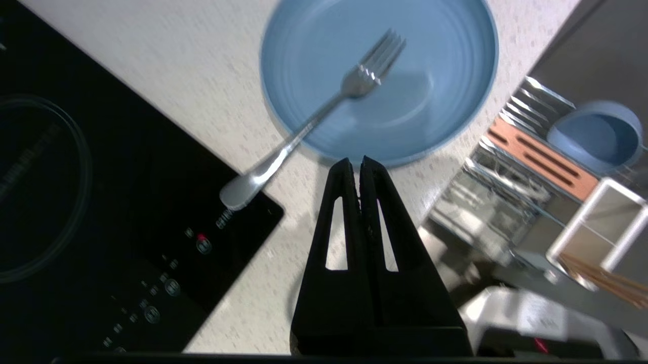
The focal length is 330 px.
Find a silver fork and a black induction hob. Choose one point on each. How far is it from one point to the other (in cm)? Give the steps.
Silver fork: pixel (324, 113), depth ~ 28.4 cm
Black induction hob: pixel (102, 212), depth ~ 31.0 cm
Offset in the image plane ~ 22.9 cm
Depth offset = 31.0 - 28.4 = 2.6 cm
Distance = sqrt(offset in the image plane**2 + depth offset**2) = sqrt(22.9**2 + 2.6**2) = 23.0 cm
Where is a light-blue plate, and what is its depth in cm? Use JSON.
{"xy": [418, 88], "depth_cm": 28.6}
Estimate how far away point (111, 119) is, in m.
0.32
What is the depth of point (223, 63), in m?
0.32
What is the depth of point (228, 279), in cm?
28.6
